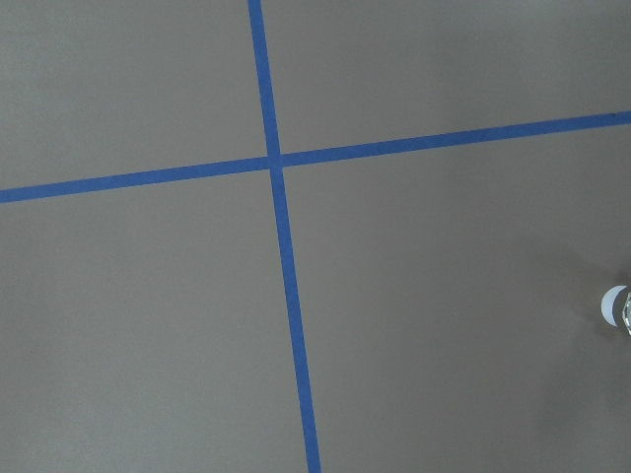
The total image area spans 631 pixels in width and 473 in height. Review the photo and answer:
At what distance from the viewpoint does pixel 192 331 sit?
36.0cm

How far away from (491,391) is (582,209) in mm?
163

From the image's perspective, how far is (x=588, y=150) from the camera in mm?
365

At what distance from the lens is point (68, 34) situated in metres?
0.353

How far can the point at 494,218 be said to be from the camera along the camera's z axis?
0.364 metres

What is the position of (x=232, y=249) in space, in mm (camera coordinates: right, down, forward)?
(-65, 9, 359)

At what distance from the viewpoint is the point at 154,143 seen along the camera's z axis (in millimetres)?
356

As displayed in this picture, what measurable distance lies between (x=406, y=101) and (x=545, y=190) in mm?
132

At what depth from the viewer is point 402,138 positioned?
1.185ft

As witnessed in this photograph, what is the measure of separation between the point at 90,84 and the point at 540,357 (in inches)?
16.38

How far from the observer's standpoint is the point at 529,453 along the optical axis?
36.9 cm

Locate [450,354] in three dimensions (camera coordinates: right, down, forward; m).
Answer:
(0.108, 0.093, 0.366)

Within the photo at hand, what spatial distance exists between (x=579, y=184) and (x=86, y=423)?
17.11 inches

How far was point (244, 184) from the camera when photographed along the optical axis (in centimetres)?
35.9

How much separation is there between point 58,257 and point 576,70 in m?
0.434

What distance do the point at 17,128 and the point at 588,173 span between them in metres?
0.451

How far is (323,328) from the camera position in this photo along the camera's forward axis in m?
0.363

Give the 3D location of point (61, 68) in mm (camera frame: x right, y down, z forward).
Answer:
(-197, -132, 354)
